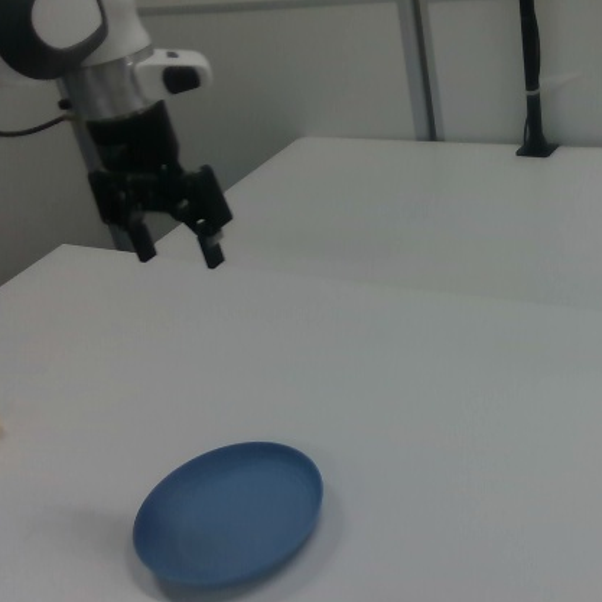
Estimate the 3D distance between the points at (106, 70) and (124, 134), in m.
0.061
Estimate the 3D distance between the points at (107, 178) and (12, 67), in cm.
21.4
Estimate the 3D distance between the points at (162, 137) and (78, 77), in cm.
8.9
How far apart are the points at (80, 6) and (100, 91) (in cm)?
8.7
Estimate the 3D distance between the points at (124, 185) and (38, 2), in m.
0.226
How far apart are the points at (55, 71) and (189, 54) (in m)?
0.147
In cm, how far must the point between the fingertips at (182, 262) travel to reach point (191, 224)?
6.9
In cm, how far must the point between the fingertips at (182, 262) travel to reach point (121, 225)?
7.1
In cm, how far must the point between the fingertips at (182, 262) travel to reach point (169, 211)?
7.5
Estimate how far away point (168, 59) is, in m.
0.786
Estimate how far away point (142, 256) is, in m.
0.918
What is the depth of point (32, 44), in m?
0.667
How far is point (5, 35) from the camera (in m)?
0.656
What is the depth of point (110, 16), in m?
0.747
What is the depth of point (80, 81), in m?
0.765
